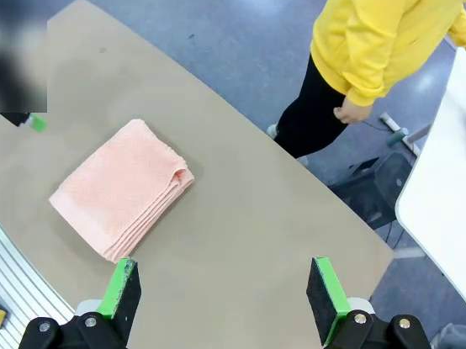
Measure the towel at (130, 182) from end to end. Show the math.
Actual size ≈ 25.4 cm
Endpoints: (79, 234), (167, 146)
Size in pixels = √((167 - 79)² + (234 - 146)²) = 124 px
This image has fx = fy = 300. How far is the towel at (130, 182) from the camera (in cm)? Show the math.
Distance from the camera = focal length × actual size / size in pixels = 300 × 25.4 / 124 = 61.5 cm
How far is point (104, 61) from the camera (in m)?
0.73
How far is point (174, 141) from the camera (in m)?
0.69
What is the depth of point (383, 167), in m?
1.28
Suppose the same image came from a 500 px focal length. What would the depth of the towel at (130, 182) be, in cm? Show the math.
Distance from the camera = focal length × actual size / size in pixels = 500 × 25.4 / 124 = 102.4 cm
